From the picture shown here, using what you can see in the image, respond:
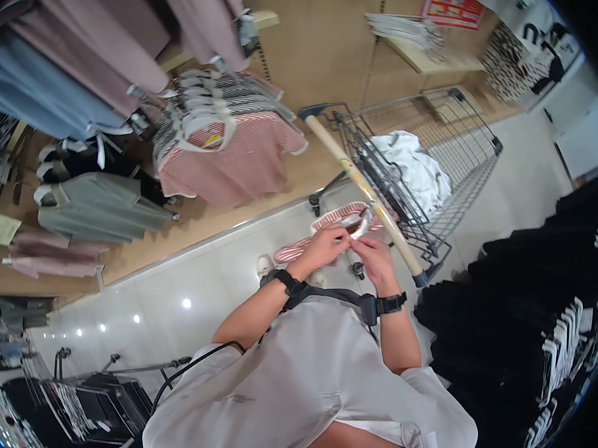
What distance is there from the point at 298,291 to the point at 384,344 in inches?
8.82

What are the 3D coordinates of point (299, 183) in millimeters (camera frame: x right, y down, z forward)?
(4, -250, 1398)

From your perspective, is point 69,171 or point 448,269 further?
point 448,269

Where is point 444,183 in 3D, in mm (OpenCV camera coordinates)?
(640, -172, 843)

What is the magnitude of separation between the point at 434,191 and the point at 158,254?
1736 millimetres

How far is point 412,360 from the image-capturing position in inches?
14.66

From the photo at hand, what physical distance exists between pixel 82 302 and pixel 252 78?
2.465 metres

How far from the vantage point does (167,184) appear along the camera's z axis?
0.757 metres

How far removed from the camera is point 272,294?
418 mm

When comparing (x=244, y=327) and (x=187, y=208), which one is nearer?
(x=244, y=327)

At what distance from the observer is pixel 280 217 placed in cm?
145.2

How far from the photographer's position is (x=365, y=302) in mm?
447

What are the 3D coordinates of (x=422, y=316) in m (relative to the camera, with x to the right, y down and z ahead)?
(0.840, 0.612, 1.290)

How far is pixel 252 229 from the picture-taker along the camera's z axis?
1.446m

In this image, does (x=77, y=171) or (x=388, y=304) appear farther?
(x=77, y=171)

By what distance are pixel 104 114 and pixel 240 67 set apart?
0.272m

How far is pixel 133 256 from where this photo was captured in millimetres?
1411

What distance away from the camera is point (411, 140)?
2.836 feet

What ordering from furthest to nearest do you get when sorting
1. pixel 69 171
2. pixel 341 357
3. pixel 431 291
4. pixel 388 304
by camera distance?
pixel 431 291 > pixel 69 171 > pixel 388 304 > pixel 341 357

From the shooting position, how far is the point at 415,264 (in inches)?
17.82

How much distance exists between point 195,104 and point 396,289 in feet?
2.323

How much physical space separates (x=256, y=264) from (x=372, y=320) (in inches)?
40.76

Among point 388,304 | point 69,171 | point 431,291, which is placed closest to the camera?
point 388,304
